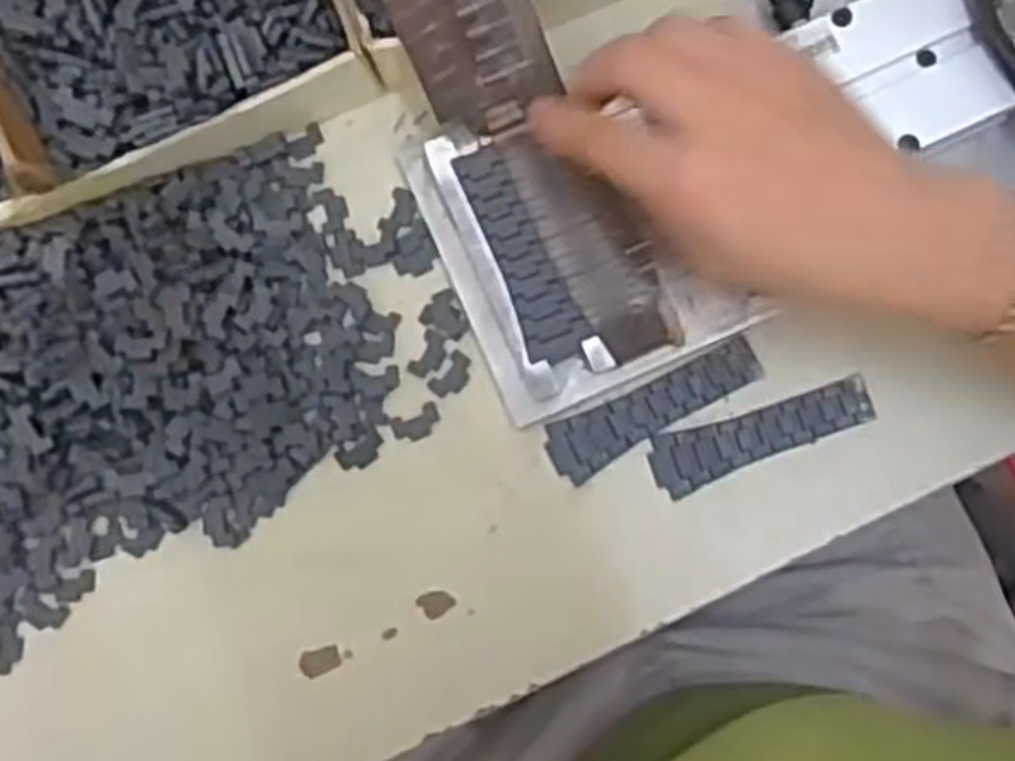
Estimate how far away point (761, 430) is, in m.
0.43
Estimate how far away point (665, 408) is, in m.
0.43
